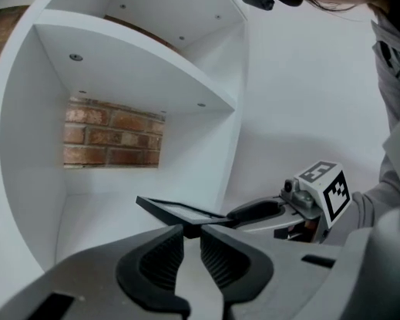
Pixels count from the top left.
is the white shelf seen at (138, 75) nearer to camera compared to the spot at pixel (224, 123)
yes

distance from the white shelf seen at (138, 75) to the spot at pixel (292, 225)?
The segment joining the white shelf seen at (138, 75) and the spot at pixel (292, 225) has a length of 26.5 cm.

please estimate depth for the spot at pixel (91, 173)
The spot at pixel (91, 173) has a depth from the camera of 21.1 cm.

